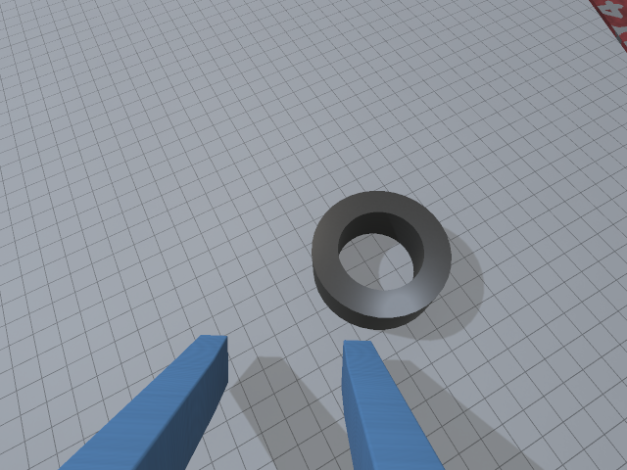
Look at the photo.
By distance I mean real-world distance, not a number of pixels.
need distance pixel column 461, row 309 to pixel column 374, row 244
0.043 metres.
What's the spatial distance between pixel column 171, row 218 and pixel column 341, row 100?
0.106 metres.
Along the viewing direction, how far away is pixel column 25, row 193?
0.180 metres.
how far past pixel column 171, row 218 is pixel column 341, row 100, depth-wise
0.029 metres.
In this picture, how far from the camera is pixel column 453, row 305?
0.149 metres.
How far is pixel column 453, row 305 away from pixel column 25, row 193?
0.201 metres.
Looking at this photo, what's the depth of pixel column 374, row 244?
0.162 metres.
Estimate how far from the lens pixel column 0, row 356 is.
0.146 metres.
